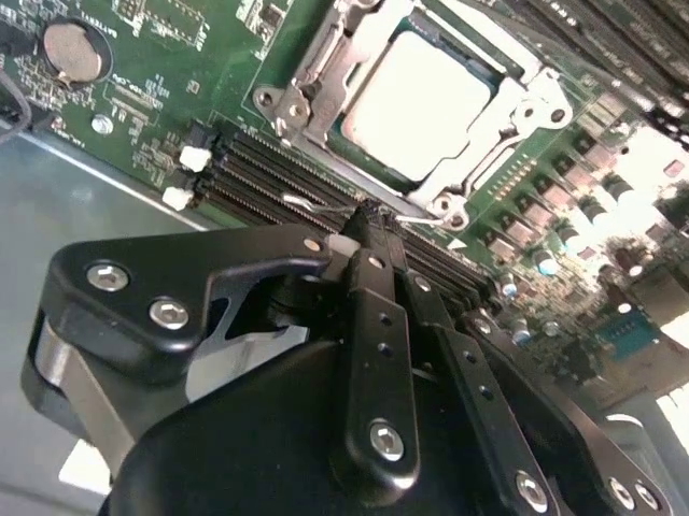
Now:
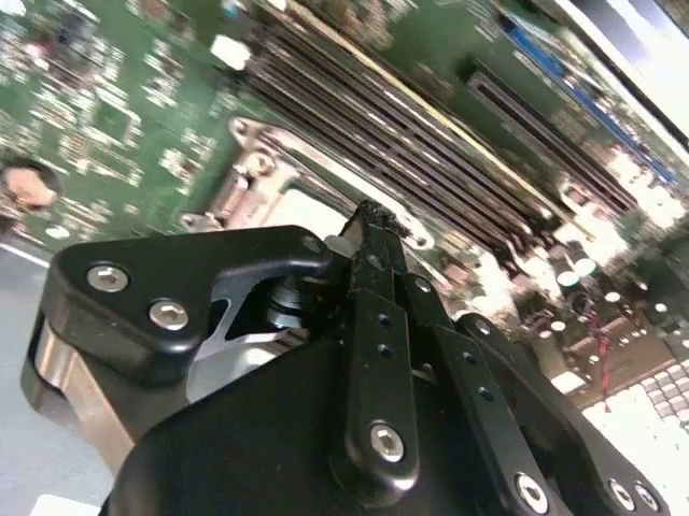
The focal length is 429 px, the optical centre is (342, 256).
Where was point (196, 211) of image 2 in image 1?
[275, 83]
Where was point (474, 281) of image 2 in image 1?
[616, 175]
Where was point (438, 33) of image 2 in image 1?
out of view
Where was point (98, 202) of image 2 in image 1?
[153, 79]
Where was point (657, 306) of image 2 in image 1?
out of view
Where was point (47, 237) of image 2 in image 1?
[91, 134]
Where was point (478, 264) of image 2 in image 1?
[625, 150]
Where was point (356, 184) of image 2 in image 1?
[484, 29]
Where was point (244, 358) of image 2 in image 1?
hidden
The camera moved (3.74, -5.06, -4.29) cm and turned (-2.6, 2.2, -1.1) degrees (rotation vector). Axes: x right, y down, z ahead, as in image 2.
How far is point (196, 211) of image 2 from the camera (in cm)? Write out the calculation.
Same point in image 1: (275, 83)
Lens distortion: small
With the camera's turn undone = (275, 83) rotated by (2.6, -2.2, 1.1) degrees = (260, 57)
Disparity in y = 57 - 211 = -154 px
Pixels from centre = 57 - 256 = -199 px
Depth = (focal length · move down - pixels from centre · move ahead) / disparity = (429 · (-5.06) - (-199) · (-4.29)) / (-154) = (-2170.74 - 853.71) / (-154) = -3024.45 / (-154) = 19.6 cm
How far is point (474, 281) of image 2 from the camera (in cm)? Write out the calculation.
Same point in image 1: (616, 175)
Lens distortion: small
With the camera's turn undone = (616, 175) rotated by (2.6, -2.2, 1.1) degrees = (597, 162)
Disparity in x = 597 - 474 = 123 px
Pixels from centre = 597 - 342 = 255 px
Depth = (focal length · move right - pixels from centre · move ahead) / disparity = (429 · 3.74 - 255 · (-4.29)) / 123 = (1604.46 - (-1093.95)) / 123 = 2698.41 / 123 = 21.9 cm
